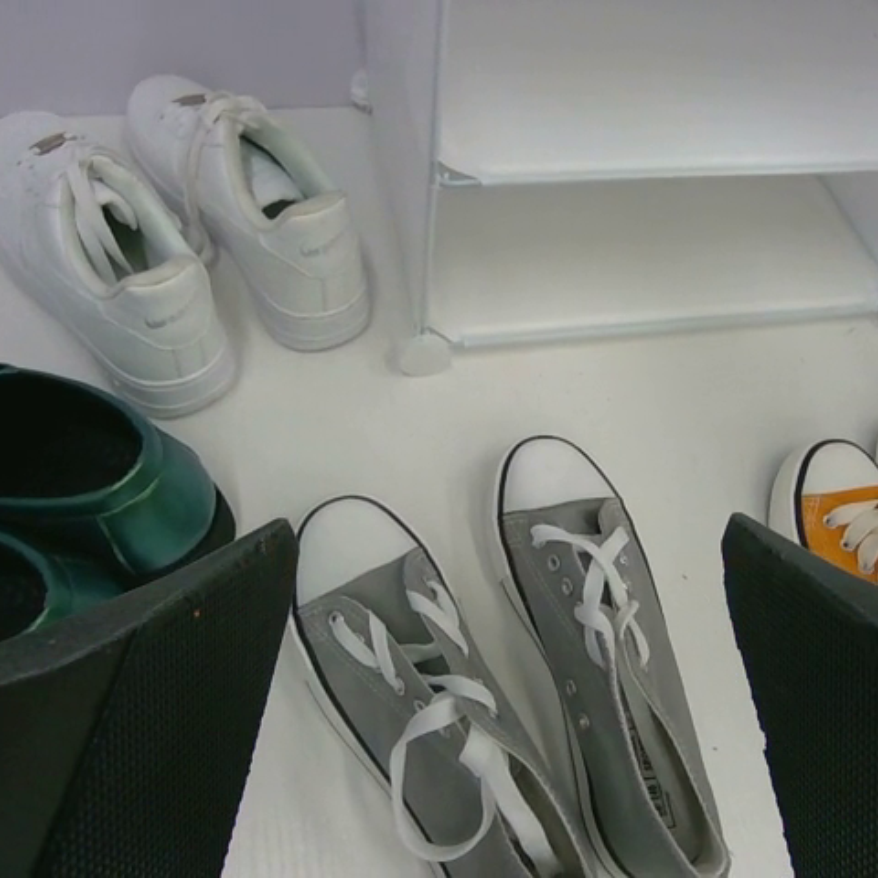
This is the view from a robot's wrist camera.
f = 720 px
Q1. Approaching the sneaker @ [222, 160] to sweep it over to the green shoe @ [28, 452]: come at it from the left or right, in camera terms?
A1. Right.

Q2. If the wrist camera were aimed at the sneaker, which way should it pan to aim at the green shoe, right or left?
A2. Left.

Q3. To drag a selection box from the center of the sneaker to the center of the green shoe in top-origin pixel coordinates, would the y displacement be negative or positive?
A3. Positive.

Q4. Ranking the objects by how close they appear to the image's bottom edge, closest first, does the green shoe rank above the sneaker?
A4. Yes.

